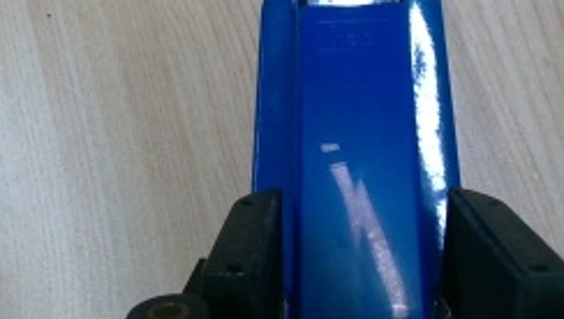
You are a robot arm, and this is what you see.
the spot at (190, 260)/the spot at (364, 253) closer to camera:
The spot at (364, 253)
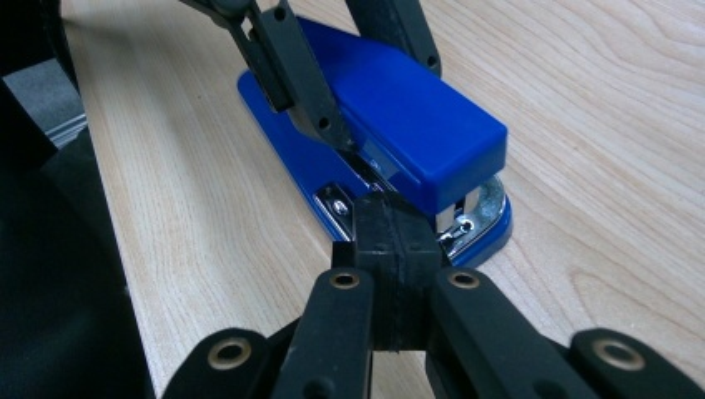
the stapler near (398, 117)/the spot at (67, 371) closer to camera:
The stapler near (398, 117)
